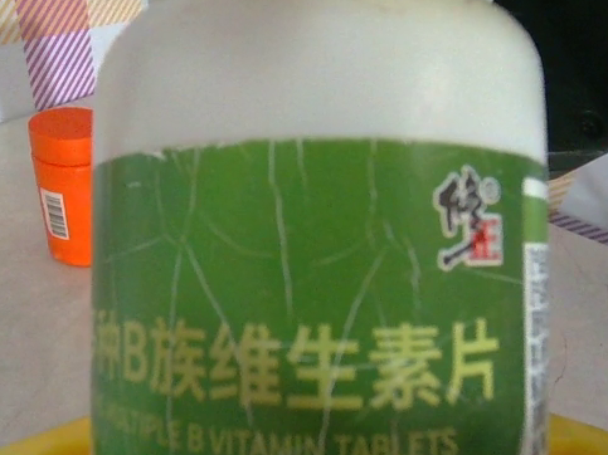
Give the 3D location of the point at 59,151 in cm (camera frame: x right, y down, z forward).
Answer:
(-15.7, -4.9, 32.0)

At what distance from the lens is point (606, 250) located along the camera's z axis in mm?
522

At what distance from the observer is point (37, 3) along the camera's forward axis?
1.712 ft

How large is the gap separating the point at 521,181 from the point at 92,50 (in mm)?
657

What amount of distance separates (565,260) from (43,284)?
47.4 centimetres

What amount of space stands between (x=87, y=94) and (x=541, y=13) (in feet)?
2.04

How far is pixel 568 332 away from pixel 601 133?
359 mm

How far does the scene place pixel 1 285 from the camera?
13.91 inches

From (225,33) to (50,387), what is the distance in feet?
1.00

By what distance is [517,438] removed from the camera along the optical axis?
5.3 centimetres

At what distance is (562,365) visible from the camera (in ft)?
1.23

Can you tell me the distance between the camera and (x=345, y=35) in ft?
0.16

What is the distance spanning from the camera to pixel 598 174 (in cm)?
55.8

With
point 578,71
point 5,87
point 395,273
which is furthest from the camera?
point 5,87

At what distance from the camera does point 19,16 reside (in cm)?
51.1

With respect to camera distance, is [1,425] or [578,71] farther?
[1,425]

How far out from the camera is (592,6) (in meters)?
0.10

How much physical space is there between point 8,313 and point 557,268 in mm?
473

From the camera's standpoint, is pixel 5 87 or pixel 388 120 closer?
pixel 388 120

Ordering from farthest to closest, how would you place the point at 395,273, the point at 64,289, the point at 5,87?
the point at 5,87
the point at 64,289
the point at 395,273

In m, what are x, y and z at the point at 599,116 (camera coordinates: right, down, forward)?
(0.064, -0.024, 0.105)

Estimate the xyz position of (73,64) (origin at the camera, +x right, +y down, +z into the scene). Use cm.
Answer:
(-27.4, -19.4, 59.1)
